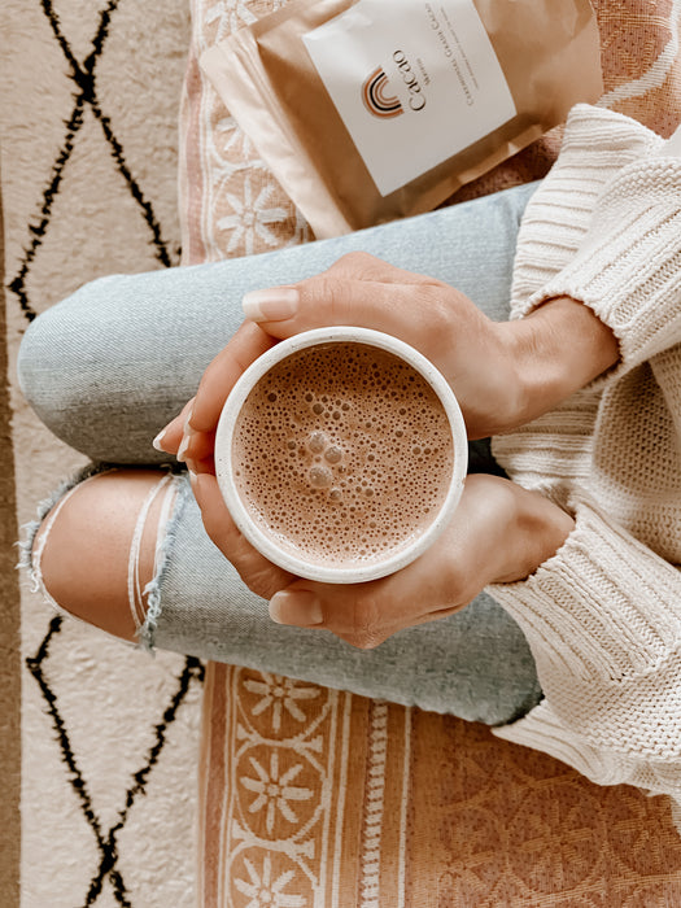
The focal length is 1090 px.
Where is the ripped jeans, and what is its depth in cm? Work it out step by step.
Pixel: (162, 367)
Endpoints: (147, 274), (462, 717)
Span in pixels = sqrt((462 - 147)**2 + (717 - 274)**2) = 544 px
Actual span ~ 27.0 cm
Distance from the camera = focal length * actual span / span in pixels = 1090 * 27.0 / 544 = 54.1 cm
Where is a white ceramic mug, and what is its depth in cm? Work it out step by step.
Pixel: (267, 538)
Endpoints: (311, 577), (366, 328)
Span in pixels = sqrt((366 - 311)**2 + (577 - 328)**2) = 255 px
Actual span ~ 8.5 cm
Distance from the camera = focal length * actual span / span in pixels = 1090 * 8.5 / 255 = 36.3 cm
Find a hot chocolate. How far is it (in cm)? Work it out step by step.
Pixel: (343, 453)
Endpoints: (327, 344), (356, 564)
Span in pixels = sqrt((356 - 327)**2 + (564 - 344)**2) = 222 px
Actual span ~ 7.9 cm
Distance from the camera = focal length * actual span / span in pixels = 1090 * 7.9 / 222 = 38.8 cm
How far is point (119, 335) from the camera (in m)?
0.542
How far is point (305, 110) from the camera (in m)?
0.568
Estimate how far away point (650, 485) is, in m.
0.496
